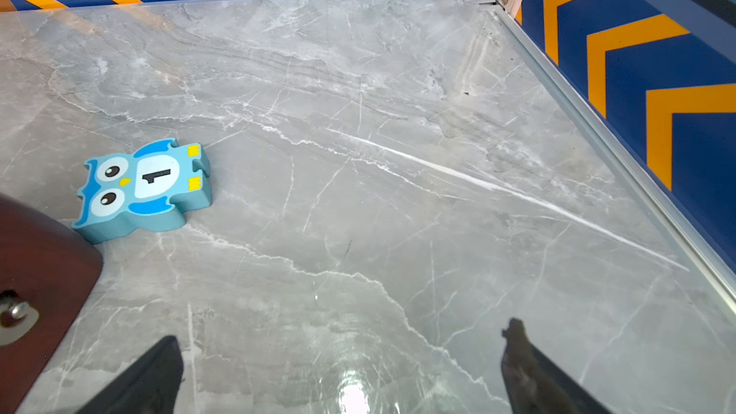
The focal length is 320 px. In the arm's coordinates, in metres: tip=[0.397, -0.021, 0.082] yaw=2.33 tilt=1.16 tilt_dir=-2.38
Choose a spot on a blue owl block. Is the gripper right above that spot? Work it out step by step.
Blue owl block: pixel (145, 191)
Going straight down, the gripper lands at: (341, 389)
Offset right in the picture ≈ -0.115 m
Offset up in the picture ≈ 0.087 m
Picture right, in the arm's axes = (cos(yaw), sin(yaw)) = (cos(2.33), sin(2.33)) = (-0.688, 0.725)
Picture up, in the arm's axes = (-sin(yaw), cos(yaw)) = (-0.725, -0.688)
Move = offset right * picture right + offset up * picture up = -0.115 * (-0.688, 0.725) + 0.087 * (-0.725, -0.688) = (0.016, -0.143) m
Target = tip + move = (0.397, -0.021) + (0.016, -0.143) = (0.413, -0.164) m
Length of the move = sqrt(0.016^2 + (-0.143)^2) = 0.144 m
Lined up (within 0.02 m)? 0.144 >= 0.02, so no
